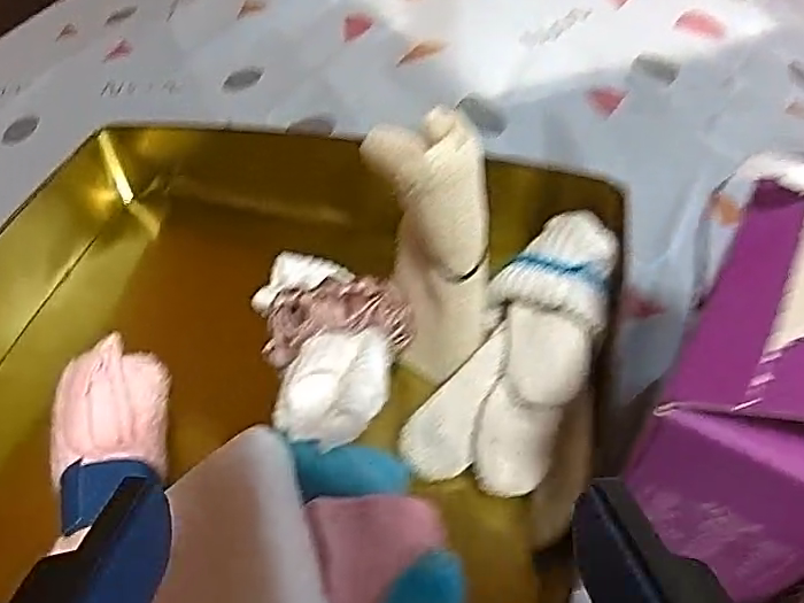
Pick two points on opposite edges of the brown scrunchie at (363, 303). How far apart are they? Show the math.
Physical size ≈ 5.1 cm
Edges: (269, 328), (407, 309)
Size in the image = sqrt((407 - 269)^2 + (328 - 309)^2) = 139 px
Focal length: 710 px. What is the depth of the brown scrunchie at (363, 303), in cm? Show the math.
Distance from the camera = focal length * physical size / size in the image = 710 * 5.1 / 139 = 26.1 cm
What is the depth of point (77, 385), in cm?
24.9
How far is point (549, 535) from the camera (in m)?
0.218
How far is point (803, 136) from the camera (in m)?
0.379
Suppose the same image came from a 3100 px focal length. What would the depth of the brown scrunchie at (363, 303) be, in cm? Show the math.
Distance from the camera = focal length * physical size / size in the image = 3100 * 5.1 / 139 = 113.7 cm
